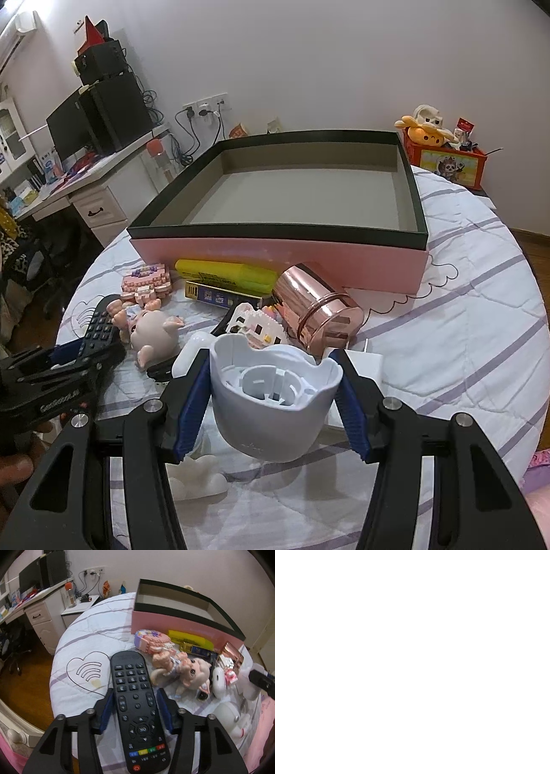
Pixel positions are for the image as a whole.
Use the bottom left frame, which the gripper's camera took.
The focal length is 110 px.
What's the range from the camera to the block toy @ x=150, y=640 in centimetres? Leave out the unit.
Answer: 13.0
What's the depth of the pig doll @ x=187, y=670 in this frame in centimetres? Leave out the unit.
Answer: 10.7
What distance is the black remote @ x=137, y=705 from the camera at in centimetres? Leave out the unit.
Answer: 9.9
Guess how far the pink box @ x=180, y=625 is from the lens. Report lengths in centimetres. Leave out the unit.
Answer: 14.9
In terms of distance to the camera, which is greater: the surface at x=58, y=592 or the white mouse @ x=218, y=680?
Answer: surface at x=58, y=592
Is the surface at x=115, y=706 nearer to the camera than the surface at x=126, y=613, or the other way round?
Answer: surface at x=115, y=706
